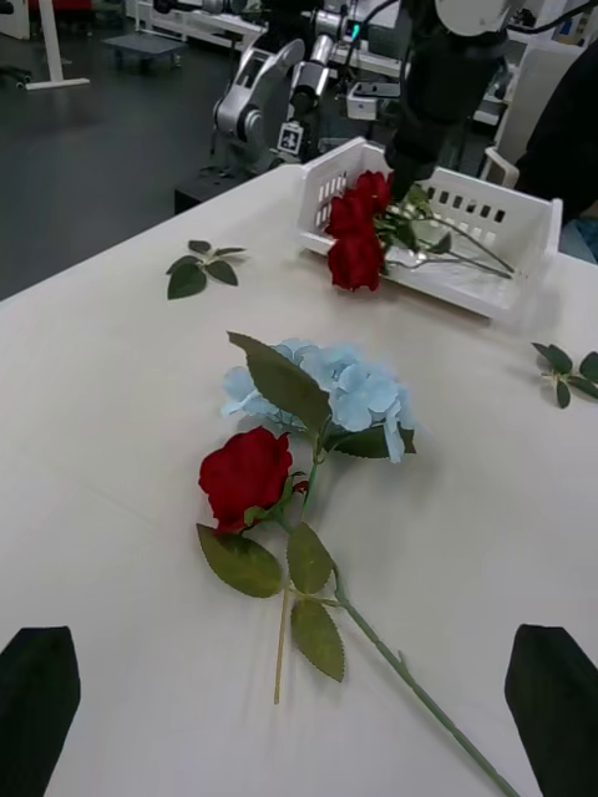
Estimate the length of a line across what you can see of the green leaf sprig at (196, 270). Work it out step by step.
True size ≈ 8.6 cm
Edge pixels: (168, 270), (232, 270)
Apparent size = 232 − 168 = 64 px
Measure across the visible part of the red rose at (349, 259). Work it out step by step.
True size ≈ 7.4 cm
Edge pixels: (328, 259), (383, 259)
Apparent size = 383 − 328 = 55 px
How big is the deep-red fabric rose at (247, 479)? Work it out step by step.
True size ≈ 6.7 cm
Edge pixels: (206, 493), (290, 465)
Apparent size = √((290 − 206)² + (493 − 465)²) = 89 px
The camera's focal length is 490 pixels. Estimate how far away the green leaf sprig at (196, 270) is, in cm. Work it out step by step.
Depth = focal length × true size / apparent size = 490 × 8.6 / 64 = 65.8 cm
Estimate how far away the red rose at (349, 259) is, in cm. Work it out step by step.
Depth = focal length × true size / apparent size = 490 × 7.4 / 55 = 65.9 cm
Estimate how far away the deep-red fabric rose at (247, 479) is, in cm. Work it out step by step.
Depth = focal length × true size / apparent size = 490 × 6.7 / 89 = 36.9 cm
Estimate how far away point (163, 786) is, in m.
0.27
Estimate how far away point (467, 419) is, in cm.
53.8
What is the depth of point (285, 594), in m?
0.36
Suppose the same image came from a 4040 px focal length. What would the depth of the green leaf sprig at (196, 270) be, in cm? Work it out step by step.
Depth = focal length × true size / apparent size = 4040 × 8.6 / 64 = 542.9 cm
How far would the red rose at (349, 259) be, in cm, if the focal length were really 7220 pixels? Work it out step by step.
Depth = focal length × true size / apparent size = 7220 × 7.4 / 55 = 971.4 cm
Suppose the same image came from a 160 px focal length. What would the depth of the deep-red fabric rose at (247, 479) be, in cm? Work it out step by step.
Depth = focal length × true size / apparent size = 160 × 6.7 / 89 = 12.0 cm
